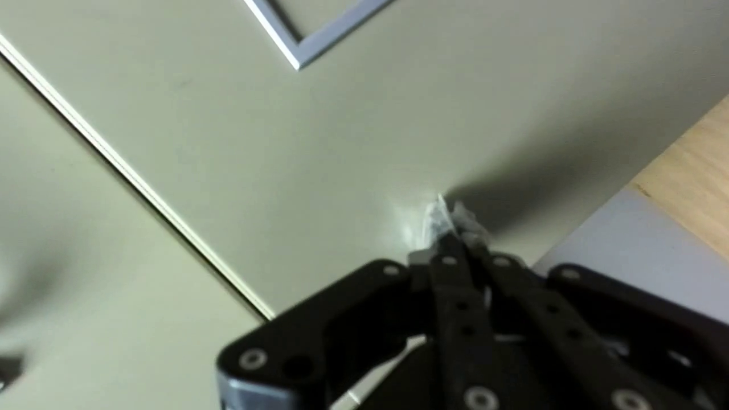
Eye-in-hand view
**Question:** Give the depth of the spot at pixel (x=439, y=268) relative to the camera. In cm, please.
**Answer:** approx. 12.3 cm

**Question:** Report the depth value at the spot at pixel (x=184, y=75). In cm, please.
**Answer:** approx. 16.8 cm

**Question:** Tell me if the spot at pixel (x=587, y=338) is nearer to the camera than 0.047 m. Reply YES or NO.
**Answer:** NO

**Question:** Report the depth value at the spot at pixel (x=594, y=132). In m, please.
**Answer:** approx. 0.184 m

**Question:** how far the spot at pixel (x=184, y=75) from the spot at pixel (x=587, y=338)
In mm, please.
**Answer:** approx. 165 mm

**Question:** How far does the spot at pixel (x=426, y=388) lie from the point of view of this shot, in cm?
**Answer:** approx. 8.1 cm

